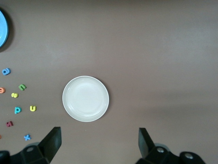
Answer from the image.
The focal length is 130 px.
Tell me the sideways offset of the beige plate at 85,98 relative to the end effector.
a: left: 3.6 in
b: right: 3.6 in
a
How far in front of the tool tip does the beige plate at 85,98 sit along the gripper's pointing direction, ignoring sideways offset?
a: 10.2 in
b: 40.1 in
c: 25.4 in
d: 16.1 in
d
